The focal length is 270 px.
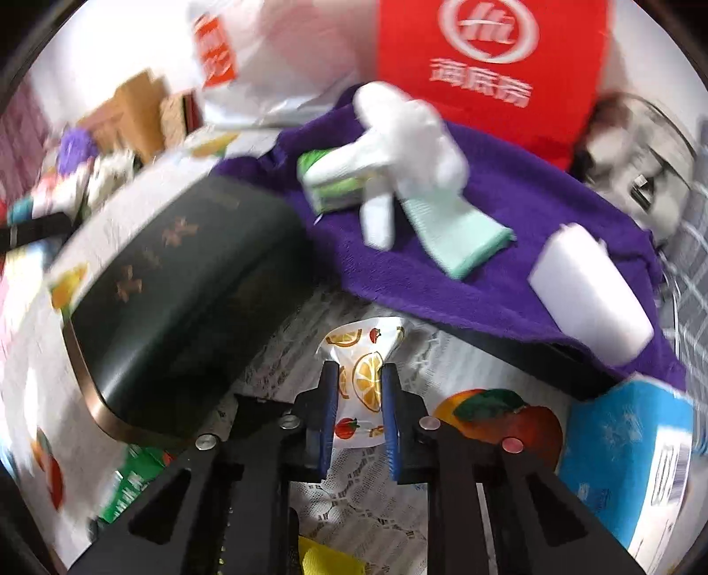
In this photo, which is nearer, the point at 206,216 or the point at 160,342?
the point at 160,342

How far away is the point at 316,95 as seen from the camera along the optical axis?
0.782 ft

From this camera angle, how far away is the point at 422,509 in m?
0.097

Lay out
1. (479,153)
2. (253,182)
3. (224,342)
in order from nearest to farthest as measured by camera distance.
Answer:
1. (224,342)
2. (253,182)
3. (479,153)

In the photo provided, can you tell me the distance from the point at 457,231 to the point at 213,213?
5.65 inches

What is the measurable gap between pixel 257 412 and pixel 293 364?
0.031 metres

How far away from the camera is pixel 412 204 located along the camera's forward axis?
0.504ft

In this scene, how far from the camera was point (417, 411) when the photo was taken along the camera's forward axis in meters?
0.086

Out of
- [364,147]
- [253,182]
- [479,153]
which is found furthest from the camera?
[479,153]

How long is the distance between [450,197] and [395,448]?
15.3 cm

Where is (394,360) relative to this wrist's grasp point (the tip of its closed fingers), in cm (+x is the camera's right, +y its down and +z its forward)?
(1.6, -0.6, 0.6)

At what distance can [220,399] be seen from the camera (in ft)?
0.382

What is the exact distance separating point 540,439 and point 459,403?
0.056m

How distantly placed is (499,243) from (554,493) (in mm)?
159

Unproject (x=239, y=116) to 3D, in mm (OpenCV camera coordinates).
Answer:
(-155, -237, 268)

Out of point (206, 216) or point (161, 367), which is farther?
point (206, 216)

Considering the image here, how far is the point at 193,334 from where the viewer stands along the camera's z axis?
0.084 meters

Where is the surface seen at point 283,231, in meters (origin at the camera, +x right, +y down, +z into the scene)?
(-0.031, -0.028, 0.106)

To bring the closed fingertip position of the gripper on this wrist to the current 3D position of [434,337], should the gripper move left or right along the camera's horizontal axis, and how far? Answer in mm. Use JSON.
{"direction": "right", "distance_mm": 39}

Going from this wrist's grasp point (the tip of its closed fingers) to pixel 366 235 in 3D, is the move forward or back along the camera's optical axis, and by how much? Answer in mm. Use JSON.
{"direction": "forward", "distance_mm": 35}

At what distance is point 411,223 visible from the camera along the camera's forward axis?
0.170 metres

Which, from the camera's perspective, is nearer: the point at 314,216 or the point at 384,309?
the point at 384,309

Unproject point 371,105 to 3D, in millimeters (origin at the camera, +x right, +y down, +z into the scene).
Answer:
(7, -111, 126)

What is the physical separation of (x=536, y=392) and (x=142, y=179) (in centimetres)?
45.1

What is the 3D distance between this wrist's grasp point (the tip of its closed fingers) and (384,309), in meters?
0.040

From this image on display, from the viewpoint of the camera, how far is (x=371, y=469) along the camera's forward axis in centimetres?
10.8

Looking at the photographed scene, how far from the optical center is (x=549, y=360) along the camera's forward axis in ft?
0.354
